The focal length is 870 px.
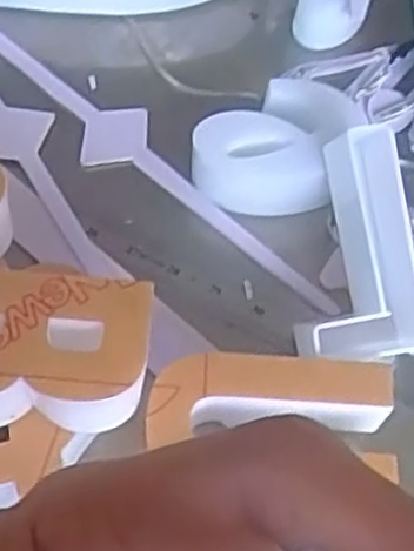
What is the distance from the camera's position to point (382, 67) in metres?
0.545

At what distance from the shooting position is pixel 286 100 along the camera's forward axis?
1.598ft

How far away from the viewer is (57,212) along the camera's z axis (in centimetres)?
47.8

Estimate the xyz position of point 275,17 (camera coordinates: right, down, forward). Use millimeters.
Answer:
(47, -177, 588)

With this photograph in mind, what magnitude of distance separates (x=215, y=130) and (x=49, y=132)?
0.105m

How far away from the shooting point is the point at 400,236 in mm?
432

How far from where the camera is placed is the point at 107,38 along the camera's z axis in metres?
0.559

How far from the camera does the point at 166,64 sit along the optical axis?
56.5cm

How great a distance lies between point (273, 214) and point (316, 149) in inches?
1.90

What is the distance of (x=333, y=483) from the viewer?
11.4 cm

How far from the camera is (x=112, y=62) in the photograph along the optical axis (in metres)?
0.569

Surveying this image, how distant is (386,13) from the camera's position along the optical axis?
1.800 ft

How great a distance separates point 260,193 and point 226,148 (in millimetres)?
34

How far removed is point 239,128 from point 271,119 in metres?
0.019

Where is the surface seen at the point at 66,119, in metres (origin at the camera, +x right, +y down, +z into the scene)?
(-0.084, -0.094, 0.514)

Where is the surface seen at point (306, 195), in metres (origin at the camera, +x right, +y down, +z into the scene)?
(0.055, -0.045, 0.485)

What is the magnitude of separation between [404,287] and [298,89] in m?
0.131
